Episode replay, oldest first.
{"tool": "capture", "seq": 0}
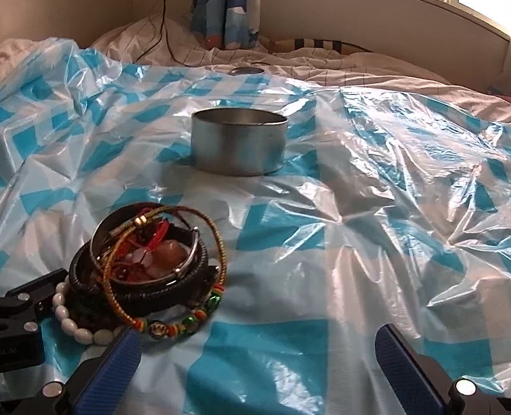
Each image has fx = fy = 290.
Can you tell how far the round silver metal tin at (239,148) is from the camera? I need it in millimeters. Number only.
254
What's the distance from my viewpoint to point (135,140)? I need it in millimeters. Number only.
318
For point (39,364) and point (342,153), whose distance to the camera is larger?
point (342,153)
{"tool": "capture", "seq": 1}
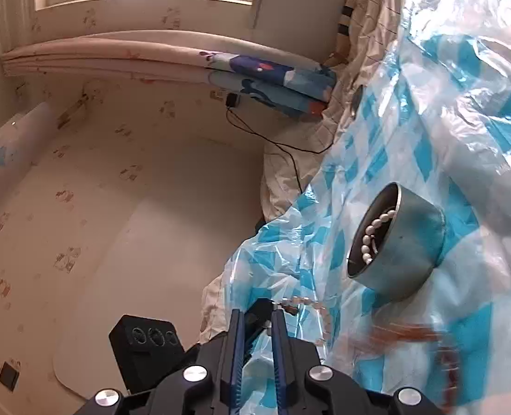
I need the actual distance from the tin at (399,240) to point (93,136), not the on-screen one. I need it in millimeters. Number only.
1685
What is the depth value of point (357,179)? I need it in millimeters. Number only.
497
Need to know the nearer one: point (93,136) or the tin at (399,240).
tin at (399,240)
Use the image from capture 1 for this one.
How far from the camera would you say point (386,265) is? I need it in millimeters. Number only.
200
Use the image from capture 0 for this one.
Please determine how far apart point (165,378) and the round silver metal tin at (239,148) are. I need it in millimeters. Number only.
200
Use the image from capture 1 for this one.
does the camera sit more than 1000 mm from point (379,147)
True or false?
false
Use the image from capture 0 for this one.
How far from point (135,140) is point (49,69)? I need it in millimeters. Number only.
322
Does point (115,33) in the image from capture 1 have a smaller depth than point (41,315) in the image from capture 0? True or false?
false
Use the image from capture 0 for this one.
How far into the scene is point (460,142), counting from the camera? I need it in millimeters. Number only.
407
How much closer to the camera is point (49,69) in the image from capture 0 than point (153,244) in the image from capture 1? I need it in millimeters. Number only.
685
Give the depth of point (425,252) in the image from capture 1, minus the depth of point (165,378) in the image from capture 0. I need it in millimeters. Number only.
93
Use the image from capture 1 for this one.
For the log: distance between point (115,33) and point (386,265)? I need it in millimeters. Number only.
1439
